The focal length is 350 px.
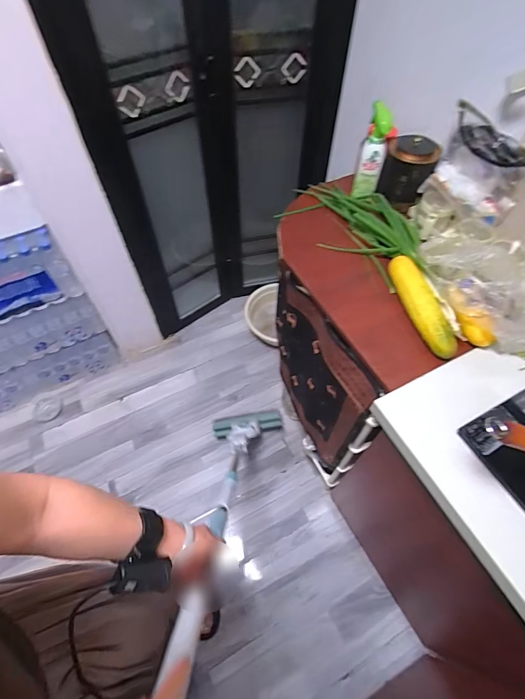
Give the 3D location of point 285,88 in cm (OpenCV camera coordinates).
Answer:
(7.2, -80.9, 109.4)

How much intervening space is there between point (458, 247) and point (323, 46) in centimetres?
85.3

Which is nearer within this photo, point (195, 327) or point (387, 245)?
point (387, 245)

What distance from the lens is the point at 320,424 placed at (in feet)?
3.472

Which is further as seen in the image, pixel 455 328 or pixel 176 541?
pixel 455 328

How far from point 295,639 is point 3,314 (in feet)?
4.504

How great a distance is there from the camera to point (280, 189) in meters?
1.581

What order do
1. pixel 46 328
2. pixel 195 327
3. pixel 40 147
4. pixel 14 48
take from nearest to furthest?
pixel 14 48 → pixel 40 147 → pixel 46 328 → pixel 195 327

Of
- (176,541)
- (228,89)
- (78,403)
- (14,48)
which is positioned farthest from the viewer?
(78,403)

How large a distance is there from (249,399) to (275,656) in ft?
2.732

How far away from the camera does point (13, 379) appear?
1.344 m

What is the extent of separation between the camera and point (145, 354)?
5.222 ft

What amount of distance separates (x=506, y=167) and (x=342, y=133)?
821 mm

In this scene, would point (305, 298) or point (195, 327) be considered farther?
point (195, 327)

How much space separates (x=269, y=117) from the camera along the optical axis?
1.177 meters

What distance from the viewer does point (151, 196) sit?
1.322m

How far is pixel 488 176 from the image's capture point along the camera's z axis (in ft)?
2.552

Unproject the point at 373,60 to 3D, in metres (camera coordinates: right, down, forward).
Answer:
(0.410, -1.068, 1.300)

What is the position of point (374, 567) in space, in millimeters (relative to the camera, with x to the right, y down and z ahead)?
(363, 708, 1146)

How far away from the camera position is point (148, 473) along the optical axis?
1330 mm

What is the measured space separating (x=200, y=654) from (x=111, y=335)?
3.697 ft

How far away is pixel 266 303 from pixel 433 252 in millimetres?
1009

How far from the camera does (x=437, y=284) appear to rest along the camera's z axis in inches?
29.33
